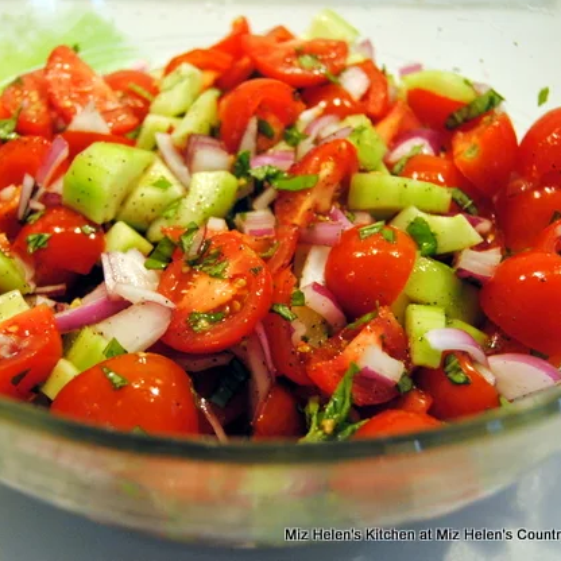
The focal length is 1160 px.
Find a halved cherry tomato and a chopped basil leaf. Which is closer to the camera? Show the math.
Halved cherry tomato: at (132, 395), depth ~ 25.1 cm
Chopped basil leaf: at (474, 109), depth ~ 33.3 cm
Comparison: 25.1 < 33.3
Closer to the camera: halved cherry tomato
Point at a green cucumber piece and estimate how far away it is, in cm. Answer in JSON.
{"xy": [395, 194], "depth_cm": 30.6}
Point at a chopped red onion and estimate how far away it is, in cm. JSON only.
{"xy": [522, 374], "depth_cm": 27.2}
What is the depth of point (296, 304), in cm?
28.1
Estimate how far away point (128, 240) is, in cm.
30.2
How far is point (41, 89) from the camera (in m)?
0.349
